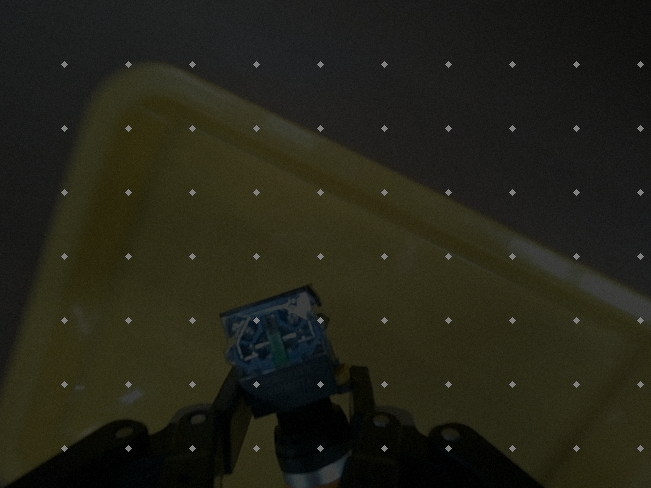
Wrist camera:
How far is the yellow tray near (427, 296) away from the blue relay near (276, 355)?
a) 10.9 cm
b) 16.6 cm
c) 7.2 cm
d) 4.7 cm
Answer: a
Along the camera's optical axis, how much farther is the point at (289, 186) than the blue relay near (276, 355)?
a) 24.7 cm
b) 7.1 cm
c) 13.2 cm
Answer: b
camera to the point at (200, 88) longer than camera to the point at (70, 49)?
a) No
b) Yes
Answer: a
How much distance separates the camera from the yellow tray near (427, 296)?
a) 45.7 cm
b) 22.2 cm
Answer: b
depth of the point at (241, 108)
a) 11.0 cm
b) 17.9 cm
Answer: b
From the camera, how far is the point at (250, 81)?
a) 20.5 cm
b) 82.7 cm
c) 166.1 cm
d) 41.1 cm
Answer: a
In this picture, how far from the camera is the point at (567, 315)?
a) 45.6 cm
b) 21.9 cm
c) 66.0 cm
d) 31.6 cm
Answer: b
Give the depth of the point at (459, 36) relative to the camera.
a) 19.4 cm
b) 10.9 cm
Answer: a
